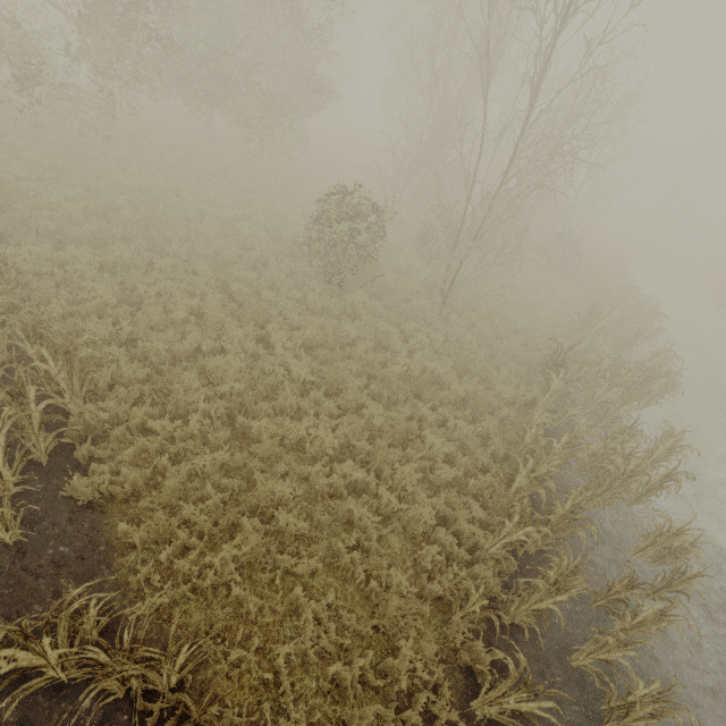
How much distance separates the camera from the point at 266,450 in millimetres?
6496

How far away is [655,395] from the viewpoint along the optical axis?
447 inches

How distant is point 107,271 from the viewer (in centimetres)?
945

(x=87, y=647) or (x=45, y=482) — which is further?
(x=45, y=482)

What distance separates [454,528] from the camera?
6.43 metres

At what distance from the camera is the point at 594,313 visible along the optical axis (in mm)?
15086

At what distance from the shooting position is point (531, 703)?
409cm

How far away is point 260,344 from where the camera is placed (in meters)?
9.16

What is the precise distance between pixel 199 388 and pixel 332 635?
4.86 m

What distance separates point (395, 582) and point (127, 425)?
5163mm

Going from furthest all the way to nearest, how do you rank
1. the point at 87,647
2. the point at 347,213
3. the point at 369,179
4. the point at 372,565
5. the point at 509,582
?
the point at 369,179
the point at 347,213
the point at 509,582
the point at 372,565
the point at 87,647

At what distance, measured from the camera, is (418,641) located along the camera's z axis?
17.1 ft

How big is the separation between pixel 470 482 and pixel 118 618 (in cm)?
595

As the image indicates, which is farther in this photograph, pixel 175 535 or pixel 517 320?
pixel 517 320

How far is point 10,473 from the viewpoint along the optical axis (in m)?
4.91

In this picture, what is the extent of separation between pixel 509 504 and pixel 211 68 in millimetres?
19261

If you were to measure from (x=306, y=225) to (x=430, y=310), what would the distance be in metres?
5.44

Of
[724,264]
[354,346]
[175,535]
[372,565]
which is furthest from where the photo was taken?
[724,264]

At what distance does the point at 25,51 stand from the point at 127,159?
3.78 metres

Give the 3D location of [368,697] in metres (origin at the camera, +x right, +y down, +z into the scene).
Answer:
(0.06, 4.20, 4.57)

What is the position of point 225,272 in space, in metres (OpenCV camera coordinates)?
(-3.97, -2.60, 10.45)

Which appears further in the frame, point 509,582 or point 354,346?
point 354,346
